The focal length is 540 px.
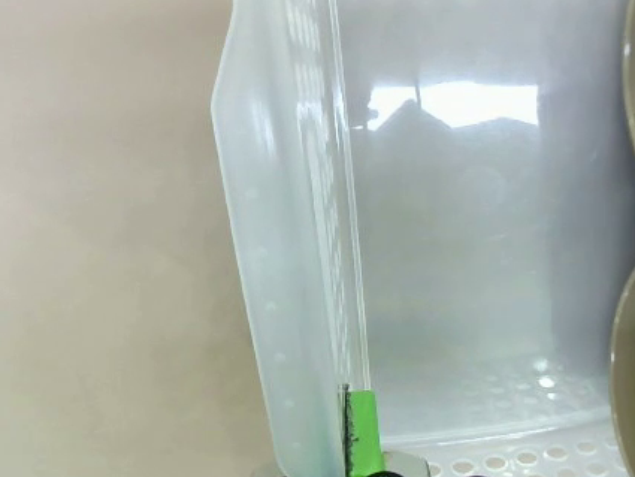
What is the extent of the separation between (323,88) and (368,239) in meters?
0.05

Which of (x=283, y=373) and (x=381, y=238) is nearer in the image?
(x=283, y=373)

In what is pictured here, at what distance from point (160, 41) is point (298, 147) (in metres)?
0.09

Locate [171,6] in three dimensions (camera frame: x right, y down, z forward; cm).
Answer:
(-4.3, -6.9, 14.6)

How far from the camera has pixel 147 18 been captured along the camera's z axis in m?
0.15

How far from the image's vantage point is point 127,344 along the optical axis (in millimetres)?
183

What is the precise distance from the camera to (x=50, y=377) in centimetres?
19.0

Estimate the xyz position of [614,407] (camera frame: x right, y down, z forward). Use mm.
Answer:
(97, 54, 152)

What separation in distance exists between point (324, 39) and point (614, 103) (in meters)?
0.09

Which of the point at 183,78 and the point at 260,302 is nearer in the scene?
the point at 260,302

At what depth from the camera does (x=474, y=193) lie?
0.521 feet

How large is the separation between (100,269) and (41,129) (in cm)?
5.2

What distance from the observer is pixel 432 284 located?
0.17 m

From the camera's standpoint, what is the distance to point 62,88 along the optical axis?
0.15 metres

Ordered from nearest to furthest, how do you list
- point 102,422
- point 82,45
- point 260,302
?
point 260,302, point 82,45, point 102,422

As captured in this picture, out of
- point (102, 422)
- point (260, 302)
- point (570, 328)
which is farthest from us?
point (102, 422)

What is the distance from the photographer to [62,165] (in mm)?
163

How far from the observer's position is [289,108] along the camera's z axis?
0.277 feet

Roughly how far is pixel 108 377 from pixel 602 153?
0.19 meters

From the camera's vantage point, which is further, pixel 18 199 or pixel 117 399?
pixel 117 399

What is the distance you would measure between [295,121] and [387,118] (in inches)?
2.92

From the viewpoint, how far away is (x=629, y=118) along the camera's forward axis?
5.48 inches

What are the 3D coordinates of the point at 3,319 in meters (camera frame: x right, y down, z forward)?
(-0.121, 0.030, 0.183)
